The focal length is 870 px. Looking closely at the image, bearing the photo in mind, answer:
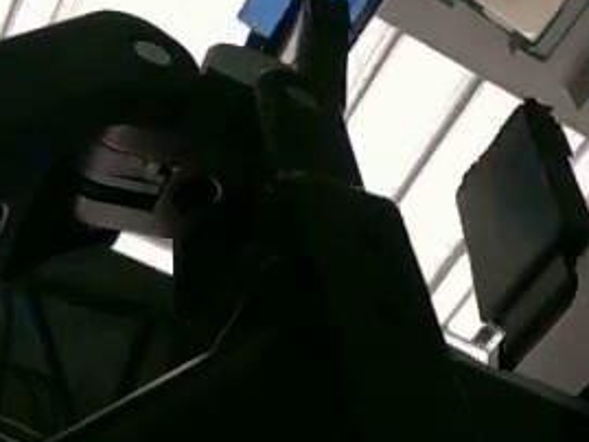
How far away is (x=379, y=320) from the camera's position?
0.080 meters

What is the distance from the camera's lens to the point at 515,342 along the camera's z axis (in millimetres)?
123

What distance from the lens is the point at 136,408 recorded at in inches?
2.86

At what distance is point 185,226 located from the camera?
109mm

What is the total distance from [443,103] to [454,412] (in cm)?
30.0

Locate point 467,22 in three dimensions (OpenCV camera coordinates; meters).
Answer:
(0.068, -0.077, 0.331)

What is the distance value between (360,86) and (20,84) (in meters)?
0.279

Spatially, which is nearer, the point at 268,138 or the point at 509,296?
the point at 268,138

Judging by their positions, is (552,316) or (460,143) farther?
(460,143)

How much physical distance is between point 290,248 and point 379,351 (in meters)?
0.016

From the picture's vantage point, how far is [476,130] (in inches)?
14.50

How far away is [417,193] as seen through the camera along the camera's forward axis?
0.389 metres

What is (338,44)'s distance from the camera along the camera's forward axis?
0.134 m

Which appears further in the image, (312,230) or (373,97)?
(373,97)

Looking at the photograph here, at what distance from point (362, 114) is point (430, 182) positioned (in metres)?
0.045

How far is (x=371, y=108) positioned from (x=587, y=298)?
0.264m

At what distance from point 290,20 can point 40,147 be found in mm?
78

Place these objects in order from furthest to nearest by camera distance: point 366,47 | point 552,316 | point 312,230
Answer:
point 366,47
point 552,316
point 312,230

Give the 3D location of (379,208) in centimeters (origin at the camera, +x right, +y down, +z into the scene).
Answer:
(0.9, -0.1, 9.4)

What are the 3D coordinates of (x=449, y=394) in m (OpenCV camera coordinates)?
(0.014, 0.015, 0.076)

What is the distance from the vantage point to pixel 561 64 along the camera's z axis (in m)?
0.336

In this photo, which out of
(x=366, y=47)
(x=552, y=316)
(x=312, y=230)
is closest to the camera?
(x=312, y=230)

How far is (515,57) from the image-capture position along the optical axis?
337mm
